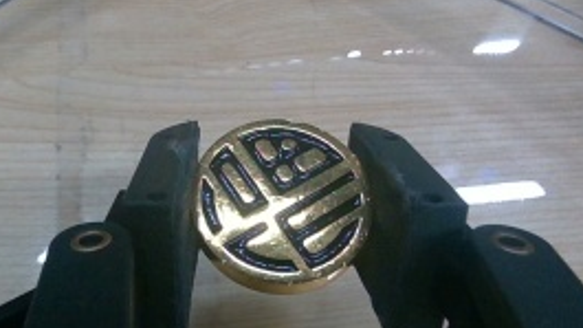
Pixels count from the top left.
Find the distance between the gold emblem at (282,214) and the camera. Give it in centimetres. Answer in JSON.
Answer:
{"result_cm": 9}
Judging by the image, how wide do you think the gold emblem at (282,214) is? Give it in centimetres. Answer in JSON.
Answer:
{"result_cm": 3}
